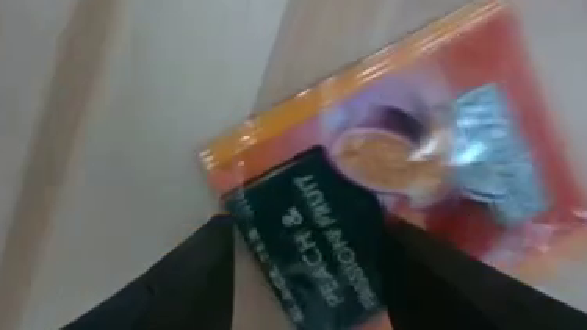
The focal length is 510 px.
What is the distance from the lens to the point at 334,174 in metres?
0.118

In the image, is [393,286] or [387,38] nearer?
[393,286]

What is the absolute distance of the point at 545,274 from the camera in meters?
0.133

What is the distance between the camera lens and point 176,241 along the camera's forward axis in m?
0.119

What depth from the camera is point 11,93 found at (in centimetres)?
10.8

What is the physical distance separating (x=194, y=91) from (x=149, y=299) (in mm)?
59

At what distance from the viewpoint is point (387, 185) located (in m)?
0.119

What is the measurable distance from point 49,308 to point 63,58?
0.192ft

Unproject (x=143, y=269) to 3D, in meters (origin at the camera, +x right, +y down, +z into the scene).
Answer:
(-0.036, 0.025, 0.118)

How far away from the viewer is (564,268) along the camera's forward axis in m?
0.135

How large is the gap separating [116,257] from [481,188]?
87mm

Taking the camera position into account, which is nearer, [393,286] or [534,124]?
[393,286]

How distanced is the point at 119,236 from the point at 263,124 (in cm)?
4.3

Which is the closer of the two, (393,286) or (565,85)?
(393,286)

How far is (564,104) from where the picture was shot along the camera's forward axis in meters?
0.129

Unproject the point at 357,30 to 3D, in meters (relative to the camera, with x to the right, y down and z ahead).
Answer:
(0.015, -0.031, 0.118)

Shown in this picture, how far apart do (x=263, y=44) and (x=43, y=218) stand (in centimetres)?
6.5

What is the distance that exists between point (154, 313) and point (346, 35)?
7.9cm

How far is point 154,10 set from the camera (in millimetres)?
111

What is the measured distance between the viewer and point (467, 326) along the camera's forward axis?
0.072 meters

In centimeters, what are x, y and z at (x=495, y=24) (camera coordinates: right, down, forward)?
(4.8, -3.4, 12.2)
